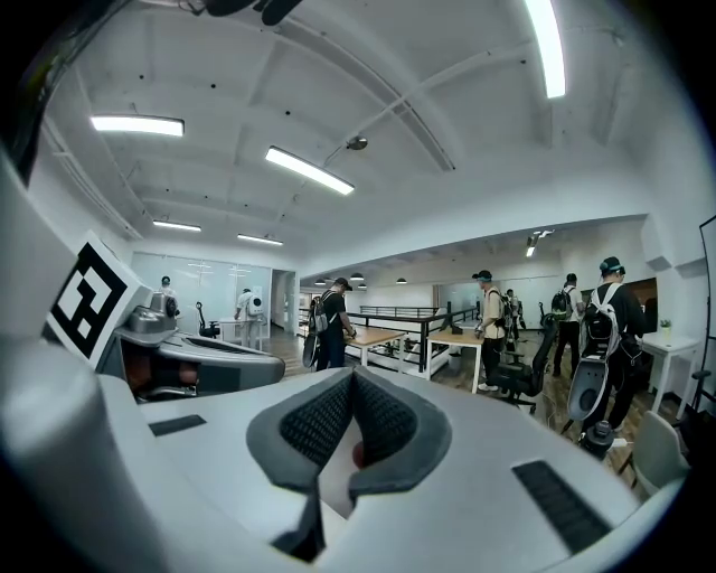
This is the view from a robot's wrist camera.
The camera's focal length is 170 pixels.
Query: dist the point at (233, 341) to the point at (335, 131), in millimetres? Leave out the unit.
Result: 5257
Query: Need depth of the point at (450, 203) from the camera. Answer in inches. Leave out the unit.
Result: 88.4
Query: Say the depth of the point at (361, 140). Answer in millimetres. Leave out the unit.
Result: 1359
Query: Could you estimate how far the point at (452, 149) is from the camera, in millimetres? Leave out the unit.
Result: 1888
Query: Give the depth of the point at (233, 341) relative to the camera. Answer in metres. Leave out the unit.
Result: 3.927
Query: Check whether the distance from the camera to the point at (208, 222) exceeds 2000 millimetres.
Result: Yes
